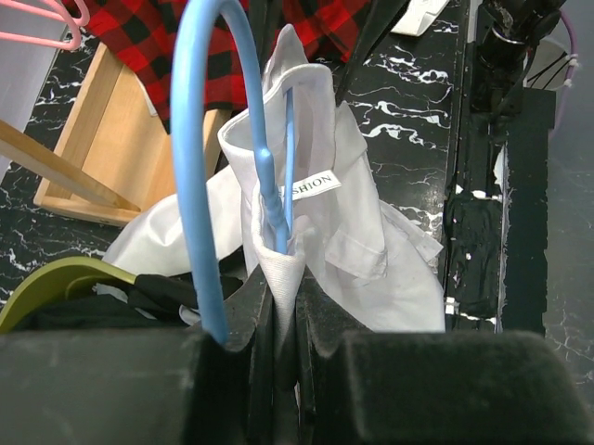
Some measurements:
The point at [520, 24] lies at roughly 45 centimeters from the camera.
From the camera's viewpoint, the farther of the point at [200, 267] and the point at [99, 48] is the point at [99, 48].
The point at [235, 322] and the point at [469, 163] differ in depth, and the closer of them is the point at [235, 322].
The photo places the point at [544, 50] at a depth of 55 centimeters.
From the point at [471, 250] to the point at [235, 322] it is 46 centimeters.
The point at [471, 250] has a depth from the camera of 48 centimeters.
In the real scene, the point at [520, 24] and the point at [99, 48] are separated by 62 centimeters, point to point.
